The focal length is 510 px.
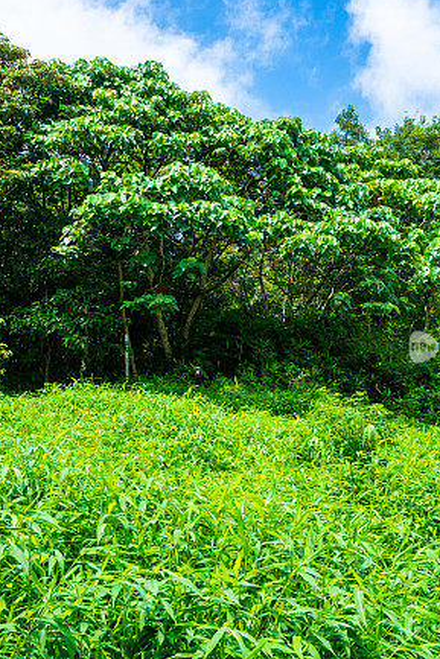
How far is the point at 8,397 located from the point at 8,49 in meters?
6.81

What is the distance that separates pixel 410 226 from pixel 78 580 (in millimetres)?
8345

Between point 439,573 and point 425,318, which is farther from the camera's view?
point 425,318

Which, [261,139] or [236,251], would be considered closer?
[261,139]

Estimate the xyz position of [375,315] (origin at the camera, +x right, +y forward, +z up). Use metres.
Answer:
(3.53, 11.45, 0.31)

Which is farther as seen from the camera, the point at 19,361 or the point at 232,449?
the point at 19,361

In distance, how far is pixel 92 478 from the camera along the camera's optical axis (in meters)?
2.88

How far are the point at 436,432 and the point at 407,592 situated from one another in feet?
14.1

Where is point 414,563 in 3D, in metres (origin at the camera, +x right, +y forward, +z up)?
(1.01, 2.57, -1.21)

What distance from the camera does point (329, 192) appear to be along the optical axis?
8606mm

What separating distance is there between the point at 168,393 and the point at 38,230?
419 cm

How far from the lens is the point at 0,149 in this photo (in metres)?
8.81

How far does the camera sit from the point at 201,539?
237 centimetres

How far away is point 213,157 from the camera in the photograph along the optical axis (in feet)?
28.3

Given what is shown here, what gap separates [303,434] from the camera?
5003 mm

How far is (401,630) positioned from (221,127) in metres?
8.07

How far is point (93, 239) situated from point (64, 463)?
5737 millimetres

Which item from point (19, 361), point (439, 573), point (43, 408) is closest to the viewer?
point (439, 573)

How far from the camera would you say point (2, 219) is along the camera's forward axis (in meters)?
9.18

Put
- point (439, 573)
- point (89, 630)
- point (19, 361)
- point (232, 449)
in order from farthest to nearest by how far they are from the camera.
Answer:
point (19, 361) → point (232, 449) → point (439, 573) → point (89, 630)

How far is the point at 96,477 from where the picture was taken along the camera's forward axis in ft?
9.57

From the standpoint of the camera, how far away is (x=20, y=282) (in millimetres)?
9829

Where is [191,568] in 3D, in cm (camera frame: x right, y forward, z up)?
(-11, 203, -96)
